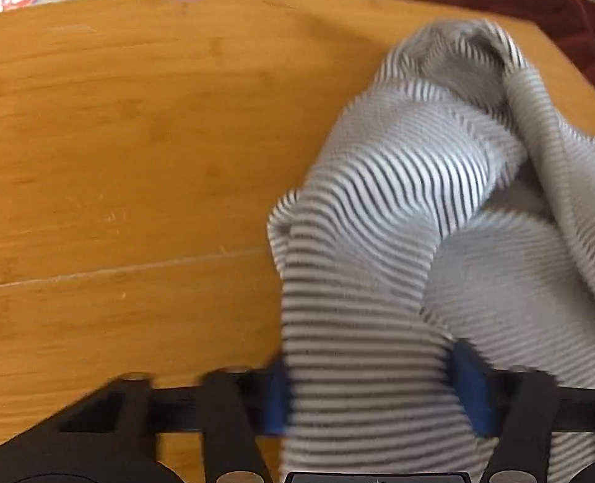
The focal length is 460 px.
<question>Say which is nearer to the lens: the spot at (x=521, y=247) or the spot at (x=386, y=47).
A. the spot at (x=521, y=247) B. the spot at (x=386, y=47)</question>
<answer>A.</answer>
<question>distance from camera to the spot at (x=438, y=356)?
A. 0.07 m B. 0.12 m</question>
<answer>B.</answer>
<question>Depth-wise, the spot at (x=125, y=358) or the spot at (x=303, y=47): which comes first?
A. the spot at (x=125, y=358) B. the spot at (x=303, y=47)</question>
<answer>A.</answer>
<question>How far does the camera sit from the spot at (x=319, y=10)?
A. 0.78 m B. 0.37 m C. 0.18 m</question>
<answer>B.</answer>
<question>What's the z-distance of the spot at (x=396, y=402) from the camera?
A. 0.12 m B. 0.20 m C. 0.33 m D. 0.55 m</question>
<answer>A.</answer>
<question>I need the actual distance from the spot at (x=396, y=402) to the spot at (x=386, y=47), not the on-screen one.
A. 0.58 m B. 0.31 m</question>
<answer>B.</answer>
